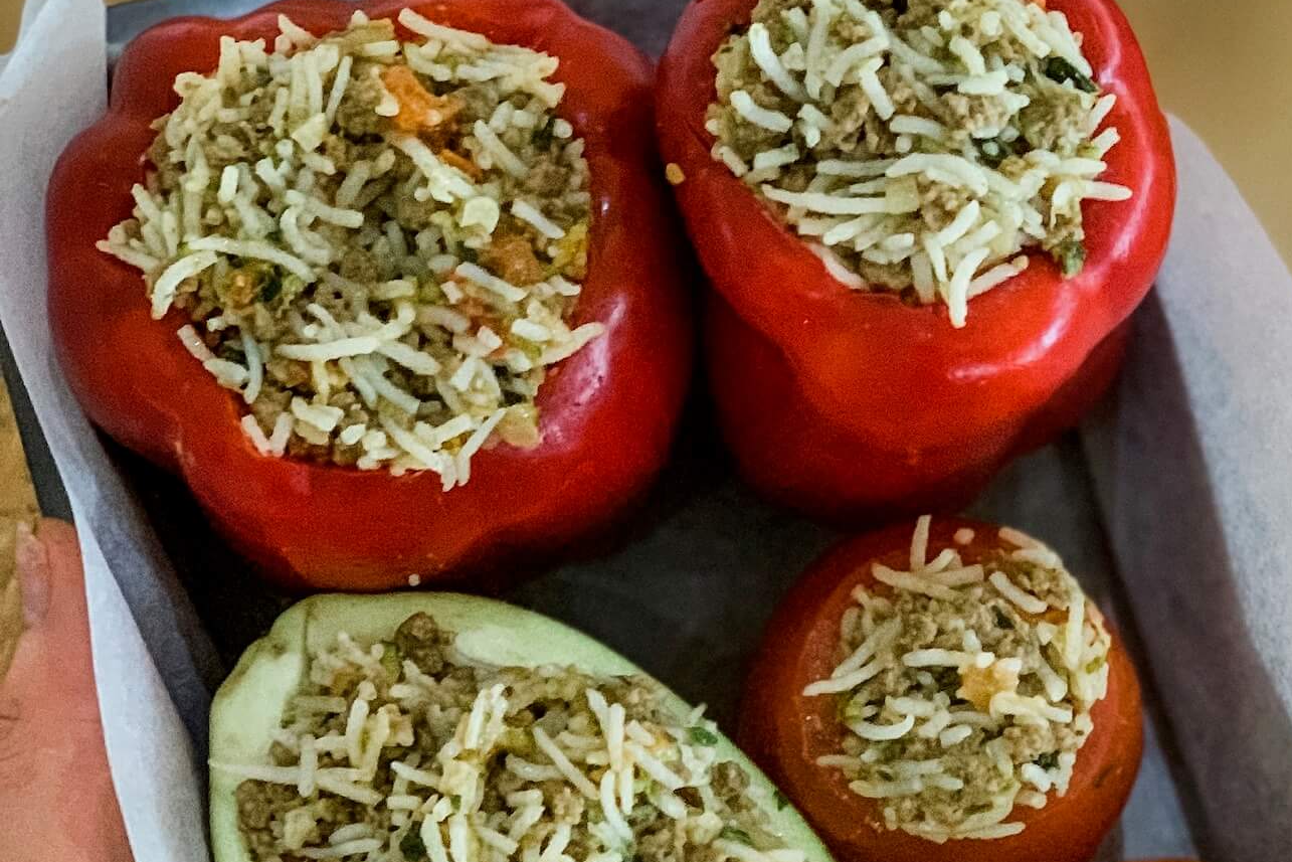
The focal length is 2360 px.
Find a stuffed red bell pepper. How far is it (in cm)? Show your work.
Position in the image: (378, 275)
Edge pixels: (54, 175), (684, 380)
Size in the image = √((684 - 54)² + (380 - 175)²) = 663 px
True size ≈ 9.5 cm
Distance from the camera = focal length · true size / size in the image = 2360 · 9.5 / 663 = 33.8 cm
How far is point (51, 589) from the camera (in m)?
0.342
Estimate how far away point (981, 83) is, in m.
0.321
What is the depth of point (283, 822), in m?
0.343
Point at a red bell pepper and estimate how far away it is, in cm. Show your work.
Position in the image: (385, 505)
Edge pixels: (48, 299), (690, 343)
Size in the image = √((690 - 48)² + (343 - 299)²) = 644 px
True size ≈ 9.5 cm
Distance from the camera = focal length · true size / size in the image = 2360 · 9.5 / 644 = 34.8 cm
